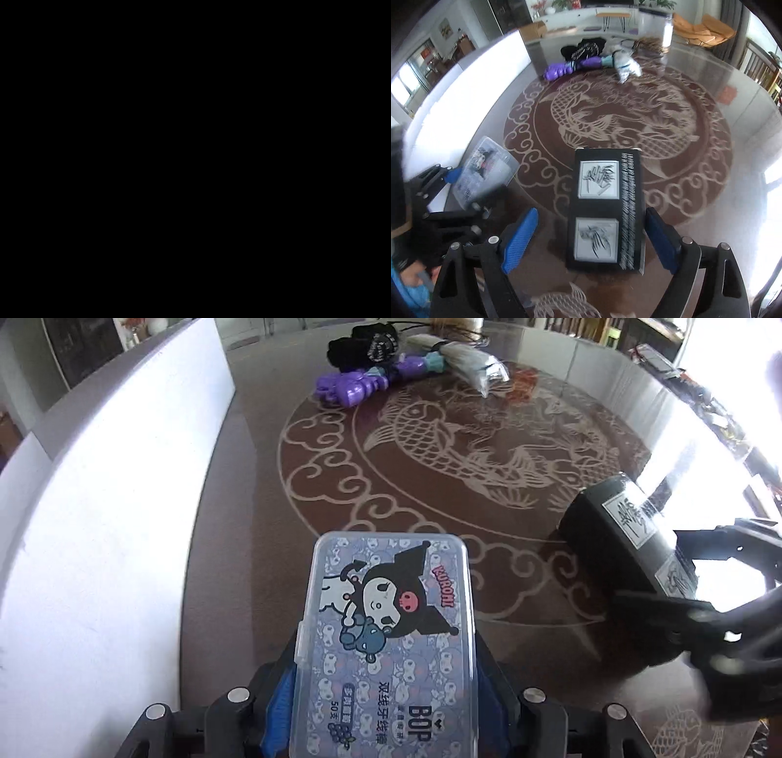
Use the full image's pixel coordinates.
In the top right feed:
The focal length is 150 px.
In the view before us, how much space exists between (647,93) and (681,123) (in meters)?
0.068

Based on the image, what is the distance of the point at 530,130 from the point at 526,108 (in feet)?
0.166

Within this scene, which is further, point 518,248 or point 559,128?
point 559,128

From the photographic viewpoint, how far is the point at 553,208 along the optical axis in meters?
0.143

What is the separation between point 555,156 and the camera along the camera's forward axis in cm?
16.6

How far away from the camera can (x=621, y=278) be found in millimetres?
108

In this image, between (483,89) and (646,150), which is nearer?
(646,150)

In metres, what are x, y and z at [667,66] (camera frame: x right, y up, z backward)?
(0.160, 0.207, -0.222)

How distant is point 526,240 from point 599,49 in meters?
0.337

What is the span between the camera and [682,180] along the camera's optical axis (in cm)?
13.7

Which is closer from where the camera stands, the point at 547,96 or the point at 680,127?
the point at 680,127

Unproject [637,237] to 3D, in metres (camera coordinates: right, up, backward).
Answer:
(0.034, -0.048, -0.093)

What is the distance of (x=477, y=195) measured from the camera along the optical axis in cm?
12.5

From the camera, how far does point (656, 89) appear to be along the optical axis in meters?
0.193

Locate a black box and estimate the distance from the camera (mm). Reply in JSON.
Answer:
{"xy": [606, 208], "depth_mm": 104}

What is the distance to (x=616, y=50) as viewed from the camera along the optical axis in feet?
0.652

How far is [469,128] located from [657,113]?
0.311 m

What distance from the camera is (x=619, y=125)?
0.564ft
